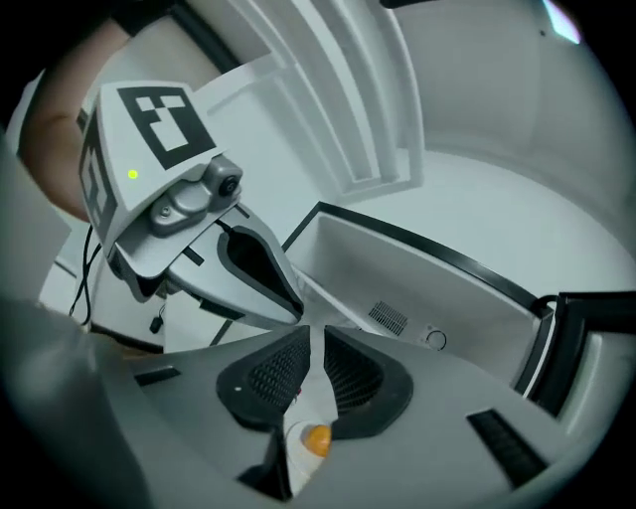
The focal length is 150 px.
Tell me the distance between the camera and the spot @ (427, 279).
=> 0.192 metres from the camera.
how far apart the spot @ (427, 279) and point (398, 286)
=> It comes to 0.104 metres.
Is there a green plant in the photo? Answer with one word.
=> No
Compute the depth of point (427, 316) in camera coordinates.
=> Roughly 0.284 metres from the viewpoint.
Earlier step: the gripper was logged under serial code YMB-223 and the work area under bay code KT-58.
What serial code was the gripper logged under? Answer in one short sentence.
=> The gripper was logged under serial code YMB-223.
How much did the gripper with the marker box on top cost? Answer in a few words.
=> Can't tell from the photo
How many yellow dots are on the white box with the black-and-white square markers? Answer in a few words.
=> One yellow dot
